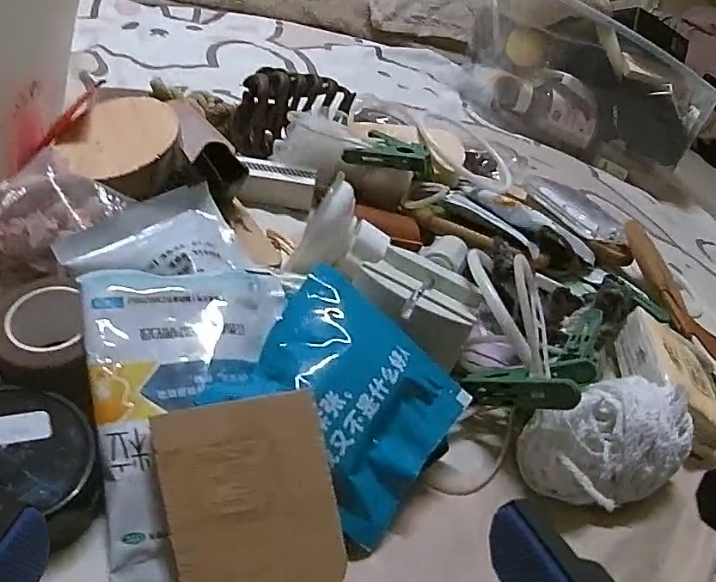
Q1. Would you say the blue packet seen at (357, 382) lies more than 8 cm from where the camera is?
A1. yep

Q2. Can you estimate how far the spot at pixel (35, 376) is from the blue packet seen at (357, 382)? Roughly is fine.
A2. Approximately 9 cm.

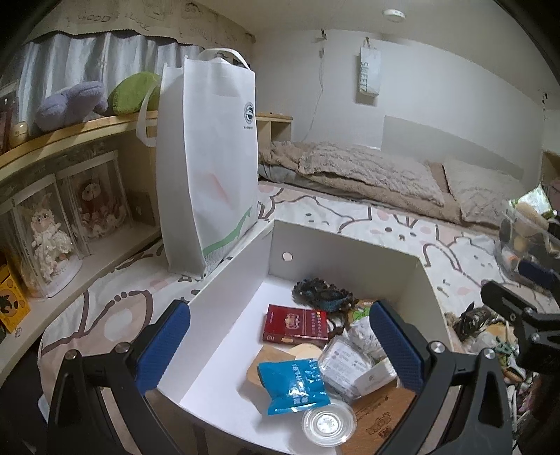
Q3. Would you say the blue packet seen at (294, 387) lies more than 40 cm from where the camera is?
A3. nope

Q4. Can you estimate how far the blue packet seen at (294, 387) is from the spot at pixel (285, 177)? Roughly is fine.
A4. Approximately 82 cm.

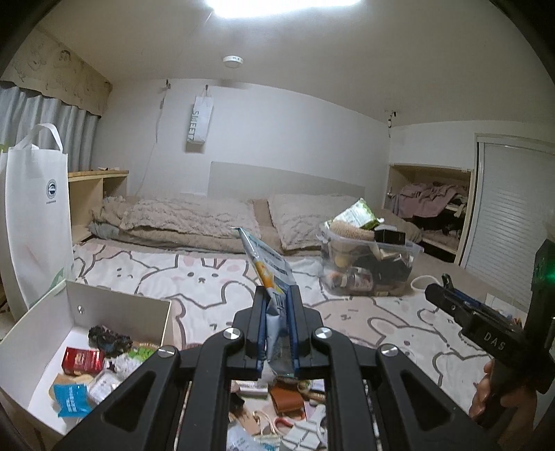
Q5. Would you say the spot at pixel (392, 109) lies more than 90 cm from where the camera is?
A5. yep

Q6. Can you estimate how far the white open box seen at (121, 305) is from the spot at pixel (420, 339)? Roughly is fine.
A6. Approximately 72 cm.

